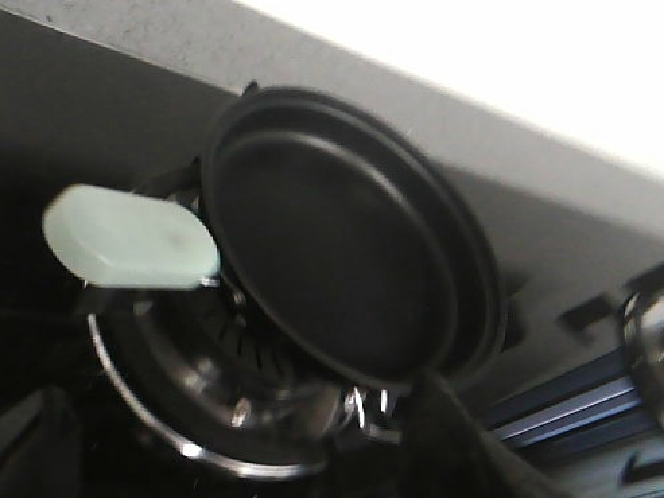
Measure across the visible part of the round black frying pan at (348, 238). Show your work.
Actual size: about 16.0 cm
Edges: (228, 109), (469, 370)
Apparent size = sqrt((469 - 228)^2 + (370 - 109)^2) = 355 px
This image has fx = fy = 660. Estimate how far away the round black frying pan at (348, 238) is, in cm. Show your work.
Distance from the camera = focal length * actual size / apparent size = 660 * 16.0 / 355 = 29.7 cm
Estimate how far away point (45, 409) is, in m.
0.099
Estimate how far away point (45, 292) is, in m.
0.311
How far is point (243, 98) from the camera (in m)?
0.315
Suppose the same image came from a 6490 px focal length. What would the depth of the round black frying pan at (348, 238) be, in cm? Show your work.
Distance from the camera = focal length * actual size / apparent size = 6490 * 16.0 / 355 = 292.5 cm
